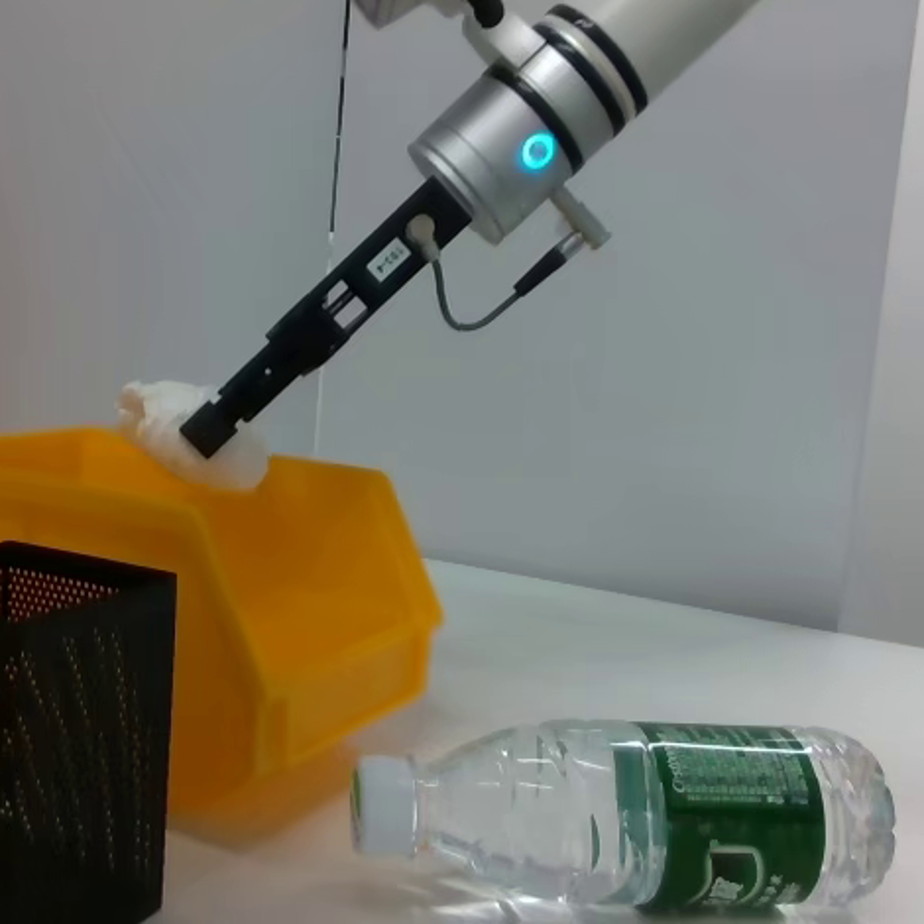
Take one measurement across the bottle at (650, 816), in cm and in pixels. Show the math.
Physical size ~ 17.6 cm
Endpoints: (352, 805), (892, 825)
Size in pixels = sqrt((892 - 352)**2 + (825 - 805)**2) = 540 px
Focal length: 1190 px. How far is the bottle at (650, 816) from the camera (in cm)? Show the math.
Depth = focal length * physical size / size in pixels = 1190 * 17.6 / 540 = 38.8 cm
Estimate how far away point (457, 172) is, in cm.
47.2
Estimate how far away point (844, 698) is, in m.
0.65
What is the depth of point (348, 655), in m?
0.46
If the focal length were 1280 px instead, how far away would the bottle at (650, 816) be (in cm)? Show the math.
Depth = focal length * physical size / size in pixels = 1280 * 17.6 / 540 = 41.7 cm
